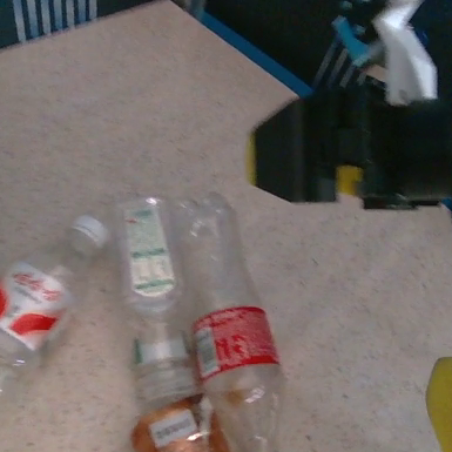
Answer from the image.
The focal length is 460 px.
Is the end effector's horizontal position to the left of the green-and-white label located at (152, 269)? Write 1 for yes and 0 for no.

0

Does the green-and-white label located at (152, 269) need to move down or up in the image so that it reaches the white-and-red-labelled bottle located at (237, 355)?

down

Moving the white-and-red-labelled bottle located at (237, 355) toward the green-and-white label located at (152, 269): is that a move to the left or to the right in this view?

left

